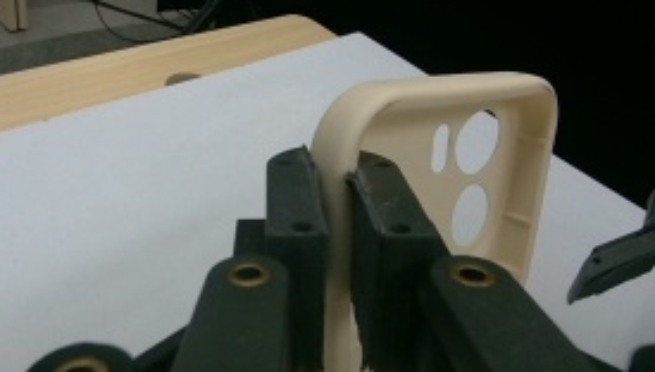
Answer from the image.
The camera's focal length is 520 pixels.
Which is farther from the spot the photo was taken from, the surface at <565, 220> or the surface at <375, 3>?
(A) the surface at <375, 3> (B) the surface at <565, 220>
A
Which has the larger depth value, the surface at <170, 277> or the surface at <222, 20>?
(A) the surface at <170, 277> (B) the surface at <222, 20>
B
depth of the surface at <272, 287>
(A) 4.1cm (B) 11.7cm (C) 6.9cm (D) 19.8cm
C
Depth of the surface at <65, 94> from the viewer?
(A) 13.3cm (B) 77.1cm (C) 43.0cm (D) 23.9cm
C
